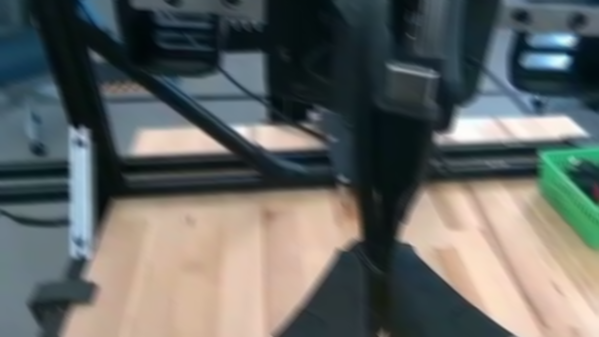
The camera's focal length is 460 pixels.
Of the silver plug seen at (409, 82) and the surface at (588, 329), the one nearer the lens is the silver plug seen at (409, 82).
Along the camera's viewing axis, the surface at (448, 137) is 75 cm out.
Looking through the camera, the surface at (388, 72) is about 10 cm away.
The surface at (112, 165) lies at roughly 60 cm from the camera.
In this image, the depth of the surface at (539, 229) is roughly 57 cm.
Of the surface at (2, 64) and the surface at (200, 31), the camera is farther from the surface at (2, 64).
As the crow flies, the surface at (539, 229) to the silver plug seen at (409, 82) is 56 cm.
